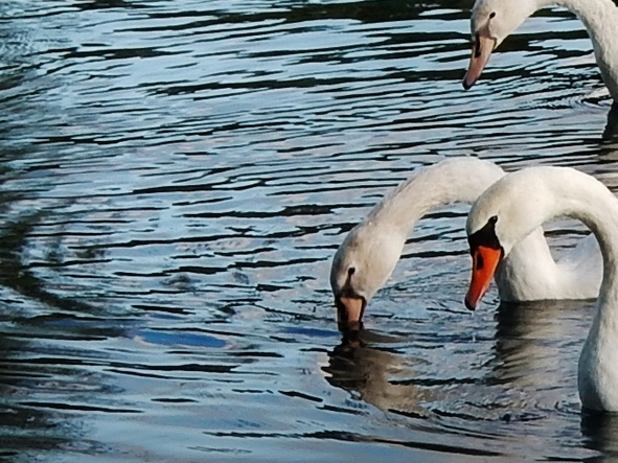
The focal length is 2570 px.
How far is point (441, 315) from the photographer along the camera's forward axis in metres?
9.77

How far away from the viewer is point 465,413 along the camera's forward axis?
8.70 m

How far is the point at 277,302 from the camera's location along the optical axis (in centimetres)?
988

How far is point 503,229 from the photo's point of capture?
8.82m

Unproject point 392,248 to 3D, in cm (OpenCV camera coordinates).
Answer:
(31, 6, 952)

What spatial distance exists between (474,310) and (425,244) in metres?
0.73

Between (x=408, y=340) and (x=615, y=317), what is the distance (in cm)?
117

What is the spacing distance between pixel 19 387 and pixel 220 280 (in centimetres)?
137

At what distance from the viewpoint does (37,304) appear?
9.92 meters

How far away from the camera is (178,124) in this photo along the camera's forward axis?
41.4 ft

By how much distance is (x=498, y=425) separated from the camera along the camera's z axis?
8.57 meters

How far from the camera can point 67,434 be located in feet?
28.0

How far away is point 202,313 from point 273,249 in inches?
34.1

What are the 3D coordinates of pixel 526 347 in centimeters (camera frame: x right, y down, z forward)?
(79, 42, 949)

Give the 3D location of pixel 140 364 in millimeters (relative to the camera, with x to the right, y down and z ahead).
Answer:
(-599, 473, 9153)

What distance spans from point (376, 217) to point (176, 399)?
3.91 ft

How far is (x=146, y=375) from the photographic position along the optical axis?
9.04 metres

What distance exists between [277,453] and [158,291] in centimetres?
182
